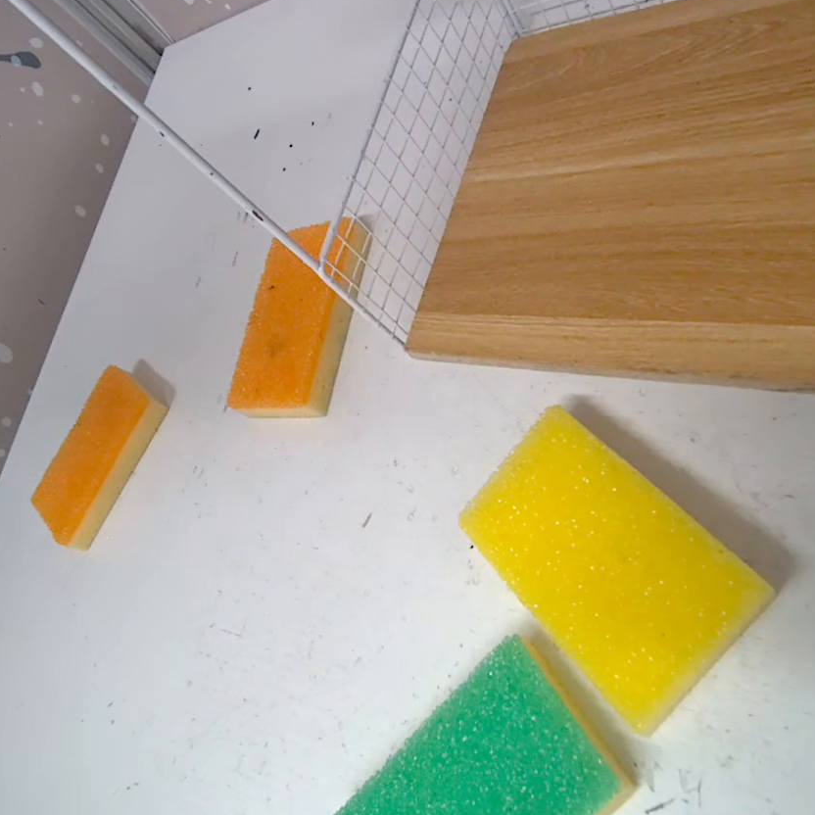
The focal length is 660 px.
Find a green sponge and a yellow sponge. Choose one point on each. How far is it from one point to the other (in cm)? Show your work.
Green sponge: pixel (503, 782), depth: about 25.2 cm
Yellow sponge: pixel (634, 586), depth: about 24.8 cm
Gap across the image: about 8.6 cm
Depth gap = 25.2 - 24.8 = 0.4 cm
Total distance = sqrt(gap across the image^2 + depth gap^2) = sqrt(8.6^2 + 0.4^2) = 8.6 cm
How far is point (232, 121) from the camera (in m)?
0.558
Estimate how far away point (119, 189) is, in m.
0.637
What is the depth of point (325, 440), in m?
0.387
